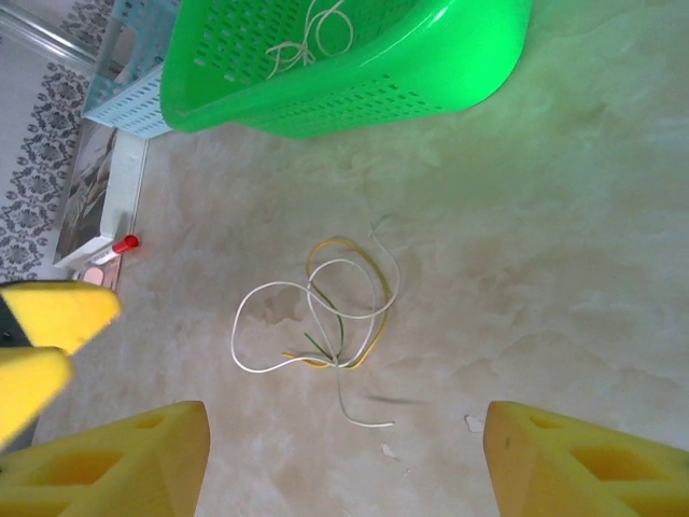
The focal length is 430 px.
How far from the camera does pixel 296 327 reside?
29.1 cm

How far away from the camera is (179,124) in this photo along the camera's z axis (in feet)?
0.884

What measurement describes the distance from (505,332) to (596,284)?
0.143ft

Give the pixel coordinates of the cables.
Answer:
(335, 359)

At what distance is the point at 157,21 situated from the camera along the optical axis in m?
0.581

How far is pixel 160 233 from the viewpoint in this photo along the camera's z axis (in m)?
0.479

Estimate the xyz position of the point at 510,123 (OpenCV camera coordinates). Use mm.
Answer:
(87, -73, 221)

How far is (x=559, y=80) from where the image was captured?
0.685 ft

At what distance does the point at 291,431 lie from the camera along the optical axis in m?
0.271

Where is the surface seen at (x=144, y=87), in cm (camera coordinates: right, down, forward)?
(-19.6, -17.1, 41.1)

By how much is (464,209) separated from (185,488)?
0.618 feet

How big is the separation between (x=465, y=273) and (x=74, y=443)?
183mm

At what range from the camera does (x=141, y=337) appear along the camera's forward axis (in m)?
0.447

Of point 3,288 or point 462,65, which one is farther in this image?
point 3,288

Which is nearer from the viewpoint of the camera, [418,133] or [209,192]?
[418,133]

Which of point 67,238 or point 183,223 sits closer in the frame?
point 183,223

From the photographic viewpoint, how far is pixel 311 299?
288mm

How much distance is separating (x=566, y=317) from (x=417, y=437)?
0.305ft
